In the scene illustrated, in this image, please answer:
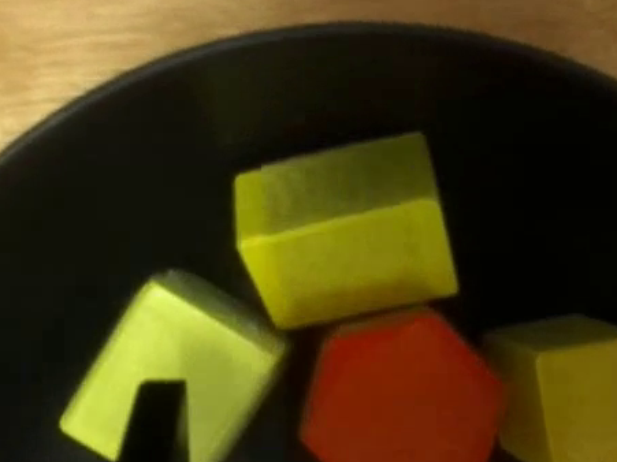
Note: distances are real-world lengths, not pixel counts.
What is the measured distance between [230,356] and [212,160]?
3.6 cm

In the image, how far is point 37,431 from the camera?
196mm

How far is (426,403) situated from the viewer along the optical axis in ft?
0.596

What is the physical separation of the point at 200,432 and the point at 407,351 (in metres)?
0.041

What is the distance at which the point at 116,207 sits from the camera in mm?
181

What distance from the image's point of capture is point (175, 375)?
7.16 inches

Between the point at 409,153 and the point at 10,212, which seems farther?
the point at 409,153

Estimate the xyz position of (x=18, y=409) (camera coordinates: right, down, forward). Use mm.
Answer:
(-56, 35, 191)

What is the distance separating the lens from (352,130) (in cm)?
18.5

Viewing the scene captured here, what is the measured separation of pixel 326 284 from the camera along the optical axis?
181 millimetres

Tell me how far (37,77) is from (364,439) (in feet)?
0.333

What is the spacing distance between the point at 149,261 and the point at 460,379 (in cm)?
6.5

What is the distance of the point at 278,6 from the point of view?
0.210 meters

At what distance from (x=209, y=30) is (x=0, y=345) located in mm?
77

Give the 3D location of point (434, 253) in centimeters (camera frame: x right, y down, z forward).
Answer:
(2.2, 0.4, 17.8)

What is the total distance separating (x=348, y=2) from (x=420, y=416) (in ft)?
0.281

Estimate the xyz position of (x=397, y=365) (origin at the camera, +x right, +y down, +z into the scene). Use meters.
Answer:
(0.016, 0.024, 0.180)

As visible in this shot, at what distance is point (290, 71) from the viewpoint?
160mm

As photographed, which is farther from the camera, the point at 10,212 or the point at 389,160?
the point at 389,160

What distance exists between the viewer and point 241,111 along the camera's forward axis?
171 millimetres
